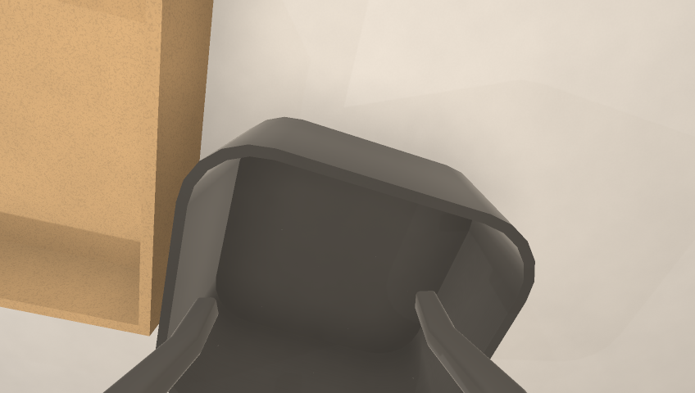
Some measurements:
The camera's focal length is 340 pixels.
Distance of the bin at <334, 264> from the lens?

239 millimetres

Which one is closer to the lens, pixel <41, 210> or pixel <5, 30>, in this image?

pixel <5, 30>

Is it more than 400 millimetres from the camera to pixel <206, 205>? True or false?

false

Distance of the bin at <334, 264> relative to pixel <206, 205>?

101 millimetres

